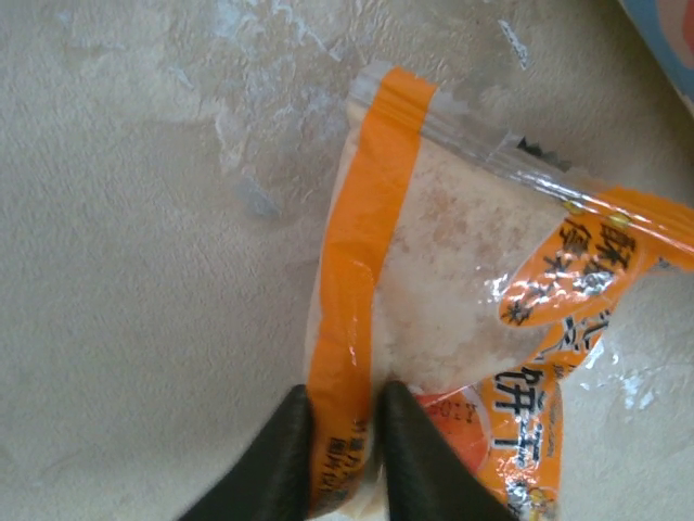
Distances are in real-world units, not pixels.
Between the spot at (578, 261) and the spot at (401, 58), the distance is 5.8 cm.
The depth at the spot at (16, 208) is 8.9 cm.
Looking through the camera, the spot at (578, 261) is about 8.1 cm away.
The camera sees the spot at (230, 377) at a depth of 9.9 cm.
